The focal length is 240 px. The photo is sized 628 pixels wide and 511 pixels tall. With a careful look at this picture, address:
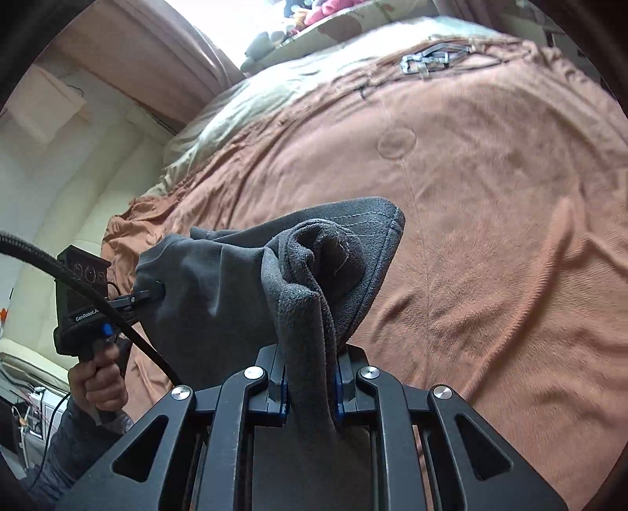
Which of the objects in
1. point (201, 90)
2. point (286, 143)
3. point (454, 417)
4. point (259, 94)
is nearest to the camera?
point (454, 417)

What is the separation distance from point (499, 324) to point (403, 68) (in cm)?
51.1

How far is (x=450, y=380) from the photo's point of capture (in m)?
0.145

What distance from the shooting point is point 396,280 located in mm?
213

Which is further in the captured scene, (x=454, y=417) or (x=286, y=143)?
(x=286, y=143)

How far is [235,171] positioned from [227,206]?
0.352 feet

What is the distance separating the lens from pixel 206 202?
55.5cm

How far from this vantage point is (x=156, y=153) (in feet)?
4.248

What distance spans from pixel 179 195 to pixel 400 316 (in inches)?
34.58

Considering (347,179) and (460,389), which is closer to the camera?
(460,389)

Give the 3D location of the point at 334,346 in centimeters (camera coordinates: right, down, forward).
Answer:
(0.8, 3.0, 9.2)

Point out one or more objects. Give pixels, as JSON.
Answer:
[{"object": "grey sleeve", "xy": [79, 429]}, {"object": "black cable", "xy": [98, 303]}]

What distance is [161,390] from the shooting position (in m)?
0.344

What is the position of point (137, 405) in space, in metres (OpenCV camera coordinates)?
(-0.386, 0.302, 0.380)

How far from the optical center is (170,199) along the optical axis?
0.824m

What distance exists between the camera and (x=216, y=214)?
1.648ft

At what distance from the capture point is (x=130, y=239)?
2.477 feet

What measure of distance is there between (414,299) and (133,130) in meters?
1.915
